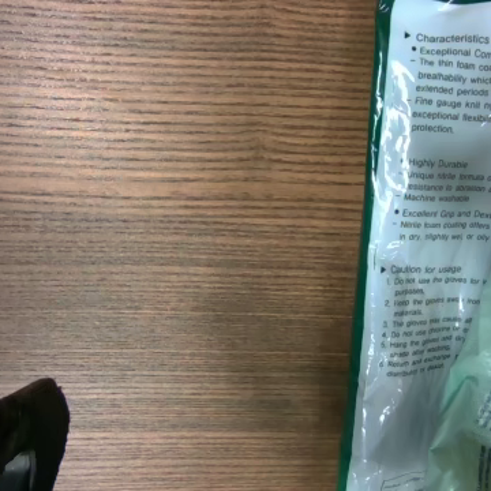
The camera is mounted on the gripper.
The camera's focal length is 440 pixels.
**From the wrist camera's view, on which side of the gripper, right or left, could another object sit without sharing the package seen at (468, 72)'s side?**
left

**Suppose someone pokes the package so it slides right in the picture; does it go away from the centre or toward the centre of the frame?**
away from the centre

